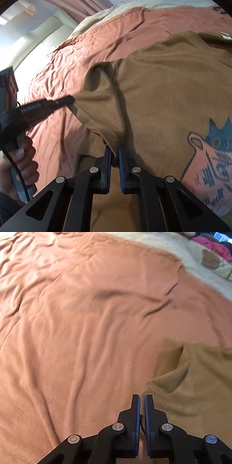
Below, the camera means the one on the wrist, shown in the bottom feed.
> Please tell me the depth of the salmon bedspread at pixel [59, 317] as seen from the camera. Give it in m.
0.218 m
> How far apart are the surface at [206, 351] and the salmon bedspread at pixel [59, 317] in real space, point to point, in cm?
26.6 cm
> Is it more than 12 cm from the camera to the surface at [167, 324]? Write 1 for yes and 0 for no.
1
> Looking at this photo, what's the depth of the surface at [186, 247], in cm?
87.0 cm
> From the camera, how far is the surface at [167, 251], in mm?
454 mm
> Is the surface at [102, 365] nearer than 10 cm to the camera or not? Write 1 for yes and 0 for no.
0
